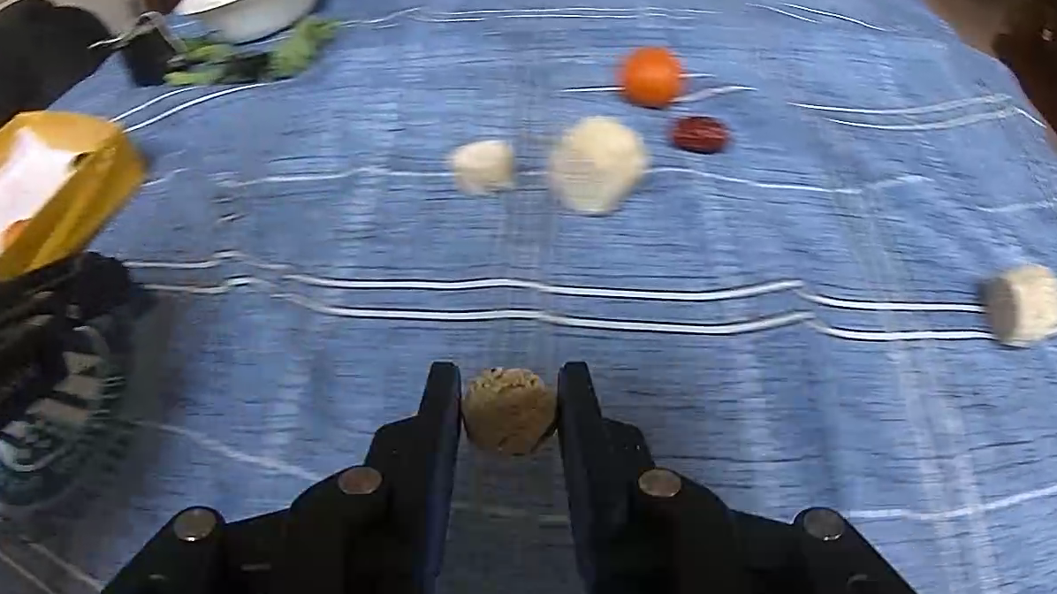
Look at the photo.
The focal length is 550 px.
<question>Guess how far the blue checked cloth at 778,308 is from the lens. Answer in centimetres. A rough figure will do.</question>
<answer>It's roughly 18 cm from the lens.</answer>
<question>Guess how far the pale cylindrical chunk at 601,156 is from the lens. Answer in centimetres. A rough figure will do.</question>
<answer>It's roughly 22 cm from the lens.</answer>
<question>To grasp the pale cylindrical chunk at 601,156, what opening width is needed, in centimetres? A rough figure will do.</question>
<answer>Roughly 4 cm.</answer>
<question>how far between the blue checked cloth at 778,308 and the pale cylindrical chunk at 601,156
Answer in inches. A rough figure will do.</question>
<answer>Close to 4 in.</answer>
